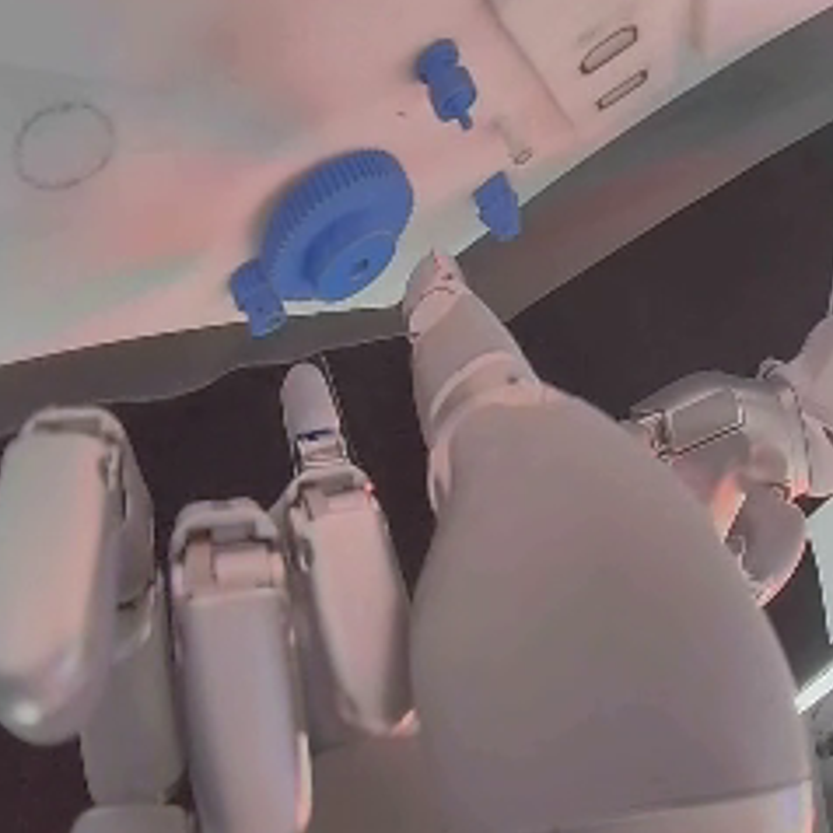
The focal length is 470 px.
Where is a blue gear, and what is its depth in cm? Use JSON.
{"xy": [341, 222], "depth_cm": 15.5}
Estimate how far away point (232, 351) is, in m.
0.259
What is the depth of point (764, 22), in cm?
16.0
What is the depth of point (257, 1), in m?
0.076
